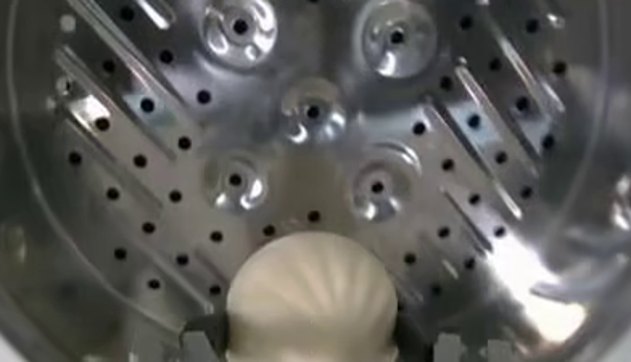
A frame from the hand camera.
Input: What's the 3D distance the perforated tray seen at (314,111) to the spot at pixel (41,10) in cm? A rough figure will do.
Output: 13
Input: Could you estimate how far the spot at pixel (353,57) is from the camera in cm? A rough figure will do.
Output: 25
Input: Depth to the spot at pixel (435,49), please. I need it in cm. A rough figure will do.
Output: 25
Input: From the spot at pixel (353,57), how far is the spot at pixel (174,200) in cm? A rough figure will do.
Output: 11
Input: How far is the spot at pixel (609,8) from me, looking through this camera in cm? A rough figure will do.
Output: 25
Input: Give the depth of the perforated tray seen at (314,111) relative to the camera. I need it in cm. A rough figure will do.
Output: 26
Input: Please report the distance between the lens and the spot at pixel (41,10). I need it in cm. A rough figure will do.
Output: 23
Input: Measure the spot at pixel (496,45) to the spot at pixel (609,8), straight line. I need it in cm. A rough figure will do.
Output: 5
